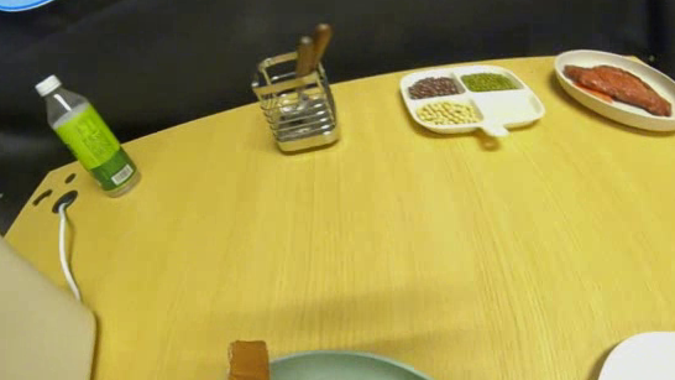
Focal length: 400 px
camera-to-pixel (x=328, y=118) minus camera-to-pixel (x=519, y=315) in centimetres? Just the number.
21.2
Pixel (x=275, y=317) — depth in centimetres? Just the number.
29.5
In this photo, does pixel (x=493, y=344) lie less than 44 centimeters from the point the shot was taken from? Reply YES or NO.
YES.
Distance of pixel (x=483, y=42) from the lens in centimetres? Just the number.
61.8
